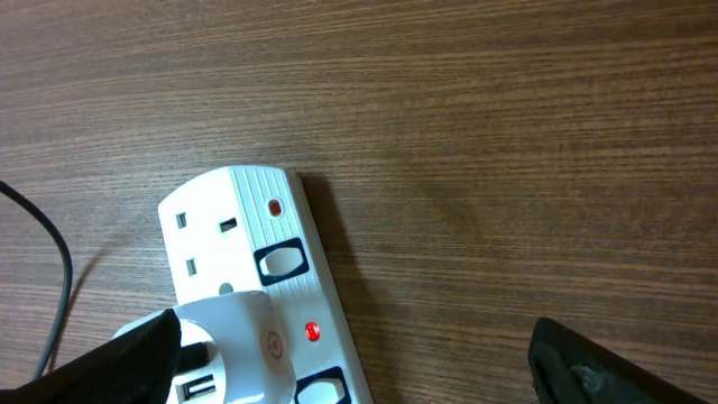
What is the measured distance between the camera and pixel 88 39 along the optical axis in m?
0.24

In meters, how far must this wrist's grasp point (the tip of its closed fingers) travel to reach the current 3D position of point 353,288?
0.07

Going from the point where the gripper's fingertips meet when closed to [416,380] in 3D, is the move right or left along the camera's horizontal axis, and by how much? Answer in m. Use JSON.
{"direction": "right", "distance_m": 0.026}

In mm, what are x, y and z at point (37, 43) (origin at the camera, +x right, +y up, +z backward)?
(-226, 112, -256)

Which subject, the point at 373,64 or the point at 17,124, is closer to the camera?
the point at 373,64

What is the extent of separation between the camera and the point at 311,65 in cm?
19.0

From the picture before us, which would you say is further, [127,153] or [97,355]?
[127,153]

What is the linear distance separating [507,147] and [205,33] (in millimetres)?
181

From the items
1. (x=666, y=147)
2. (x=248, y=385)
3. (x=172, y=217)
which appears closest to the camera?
(x=248, y=385)

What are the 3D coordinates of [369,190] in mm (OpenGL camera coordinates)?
(7, 5, -169)

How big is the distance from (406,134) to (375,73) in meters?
0.04

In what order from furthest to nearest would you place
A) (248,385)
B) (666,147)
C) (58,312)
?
(58,312) > (666,147) > (248,385)

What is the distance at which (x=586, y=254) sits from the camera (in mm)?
140

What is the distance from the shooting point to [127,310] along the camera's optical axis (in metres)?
0.20

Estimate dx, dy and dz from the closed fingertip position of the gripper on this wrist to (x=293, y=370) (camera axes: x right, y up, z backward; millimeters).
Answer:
(-22, -26, -35)

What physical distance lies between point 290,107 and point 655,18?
0.537 feet

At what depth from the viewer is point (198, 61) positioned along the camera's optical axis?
0.696 feet

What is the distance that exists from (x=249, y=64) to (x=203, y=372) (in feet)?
0.51

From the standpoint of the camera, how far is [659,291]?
0.432 ft

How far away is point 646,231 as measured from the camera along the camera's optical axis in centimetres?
13.6

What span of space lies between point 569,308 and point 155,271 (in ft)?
0.66

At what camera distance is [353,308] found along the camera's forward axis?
0.16m

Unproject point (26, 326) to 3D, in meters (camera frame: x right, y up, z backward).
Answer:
(-0.200, -0.076, -0.219)

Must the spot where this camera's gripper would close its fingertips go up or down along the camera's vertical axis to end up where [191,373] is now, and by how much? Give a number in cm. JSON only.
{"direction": "down", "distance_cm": 2.0}

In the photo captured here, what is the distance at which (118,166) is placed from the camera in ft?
0.71

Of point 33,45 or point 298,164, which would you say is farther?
point 33,45

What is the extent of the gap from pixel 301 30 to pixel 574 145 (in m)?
0.14
